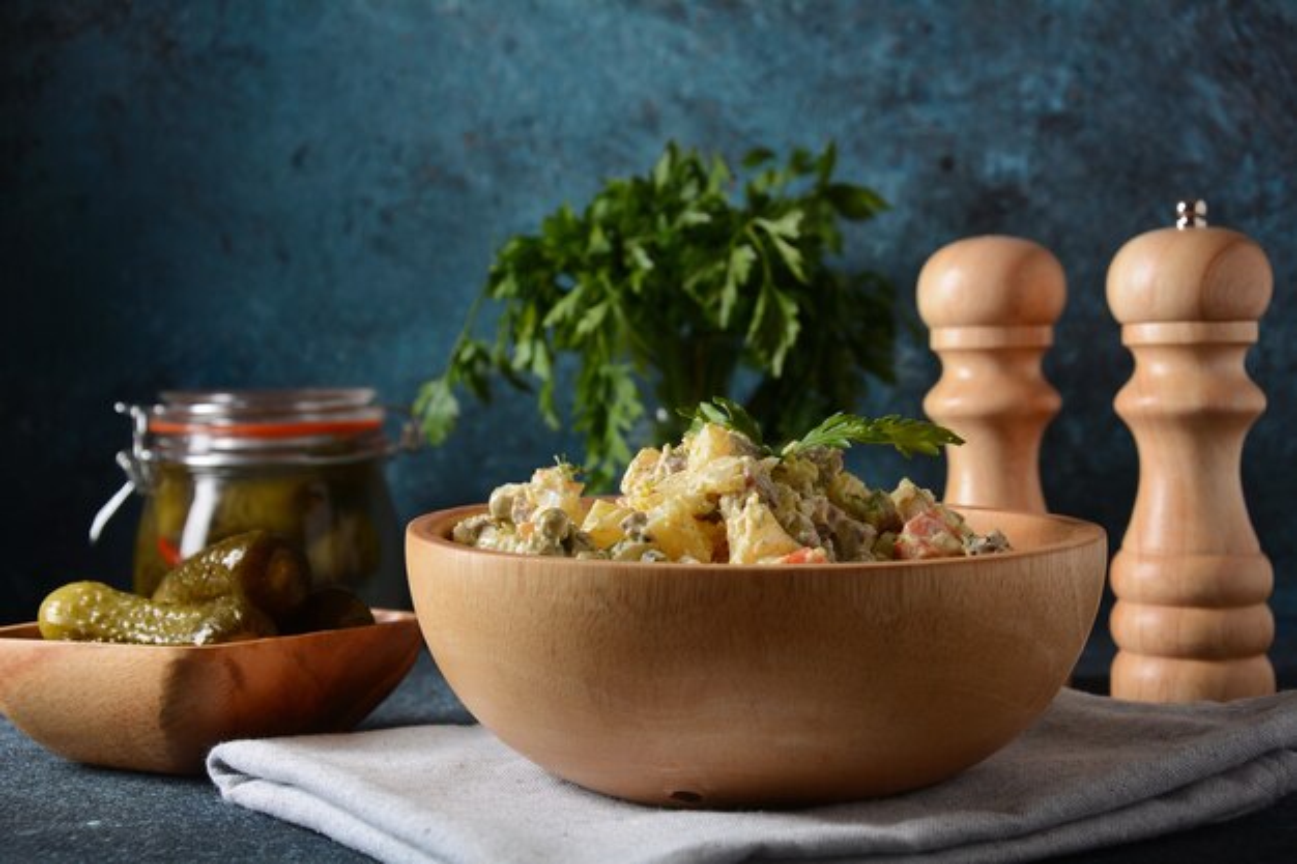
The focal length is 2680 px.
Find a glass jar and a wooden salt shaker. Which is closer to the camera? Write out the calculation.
Glass jar: pixel (266, 483), depth ≈ 111.4 cm
Wooden salt shaker: pixel (1192, 467), depth ≈ 99.2 cm
Depths: 99.2 < 111.4
Closer to the camera: wooden salt shaker
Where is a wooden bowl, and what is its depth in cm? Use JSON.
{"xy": [761, 664], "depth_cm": 79.5}
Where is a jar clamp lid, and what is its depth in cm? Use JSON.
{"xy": [251, 434], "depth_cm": 111.5}
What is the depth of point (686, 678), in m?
0.799
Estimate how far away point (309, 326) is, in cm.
132.1
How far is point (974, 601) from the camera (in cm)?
80.5
